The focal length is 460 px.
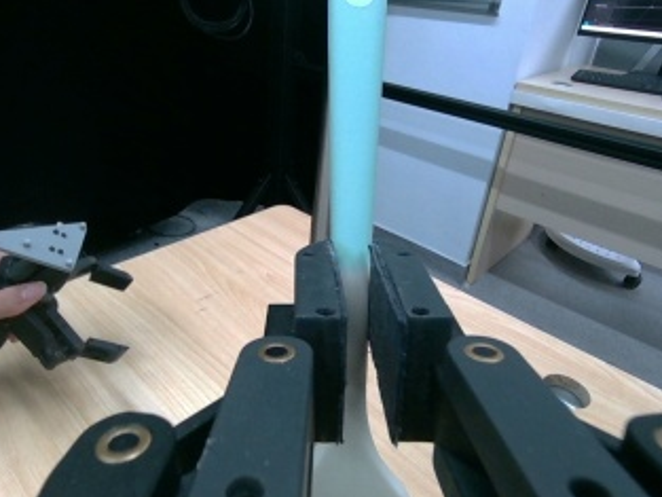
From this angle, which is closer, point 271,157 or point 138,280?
point 138,280

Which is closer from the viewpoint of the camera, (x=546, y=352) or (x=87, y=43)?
(x=546, y=352)

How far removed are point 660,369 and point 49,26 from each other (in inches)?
78.10

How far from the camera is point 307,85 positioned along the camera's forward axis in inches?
65.72

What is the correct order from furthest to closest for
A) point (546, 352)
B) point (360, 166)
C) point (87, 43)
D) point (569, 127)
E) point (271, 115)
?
point (271, 115) → point (87, 43) → point (569, 127) → point (546, 352) → point (360, 166)

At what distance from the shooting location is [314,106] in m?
1.69

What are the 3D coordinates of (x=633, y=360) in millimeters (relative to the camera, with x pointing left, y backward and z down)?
(-935, -1450, 347)

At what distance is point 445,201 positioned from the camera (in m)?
1.65

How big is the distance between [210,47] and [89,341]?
1.37 m

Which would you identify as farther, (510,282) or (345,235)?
(510,282)

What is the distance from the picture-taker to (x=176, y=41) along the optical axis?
1433mm

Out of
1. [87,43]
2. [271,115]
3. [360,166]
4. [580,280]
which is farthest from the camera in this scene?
[580,280]

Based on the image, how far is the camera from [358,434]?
11.8 centimetres

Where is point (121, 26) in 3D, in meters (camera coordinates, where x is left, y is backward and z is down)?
(0.599, -1.282, -0.636)

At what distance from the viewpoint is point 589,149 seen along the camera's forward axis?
3.455ft

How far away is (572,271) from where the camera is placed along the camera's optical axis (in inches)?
73.61

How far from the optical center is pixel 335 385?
80 mm

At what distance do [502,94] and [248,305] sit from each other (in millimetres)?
1177

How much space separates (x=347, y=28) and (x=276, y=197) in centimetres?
177.3

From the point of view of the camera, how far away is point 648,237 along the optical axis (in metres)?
1.32

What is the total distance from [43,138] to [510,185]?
1.42 m

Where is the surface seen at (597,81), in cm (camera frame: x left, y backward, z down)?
(-81.3, -143.2, -51.1)
